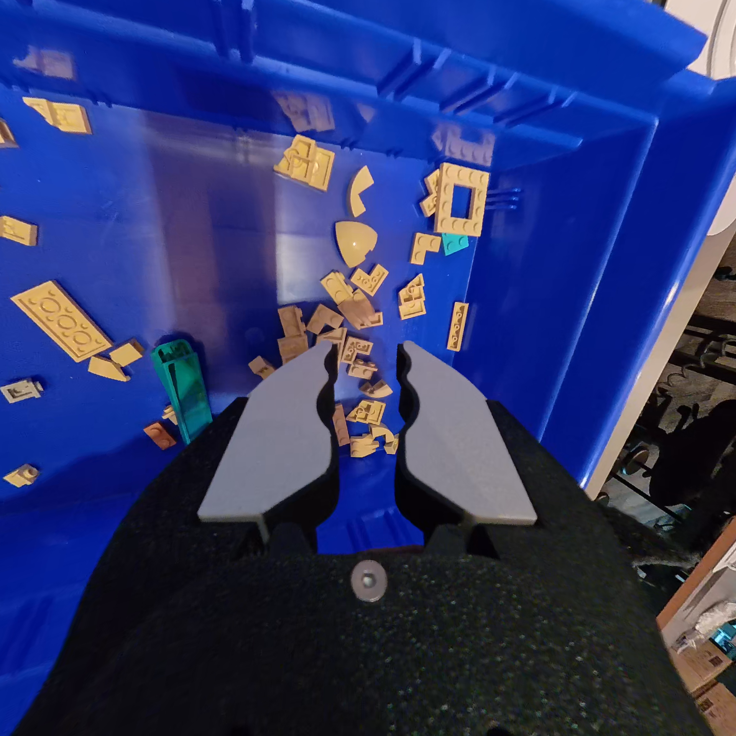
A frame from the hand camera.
How long would a straight line from the spot at pixel (62, 546) to the spot at pixel (585, 73) be?
A) 15.3 inches B) 5.3 inches C) 7.6 inches D) 10.8 inches
Answer: D) 10.8 inches
Quick one: the spot at pixel (140, 396) or the spot at pixel (716, 133), which is farther out from the camera?
A) the spot at pixel (140, 396) B) the spot at pixel (716, 133)
Answer: A) the spot at pixel (140, 396)
How far does the spot at pixel (62, 546) lie from the point of view of this shot?
A) 8.8 inches B) 13.2 inches C) 3.9 inches D) 5.8 inches
Answer: D) 5.8 inches
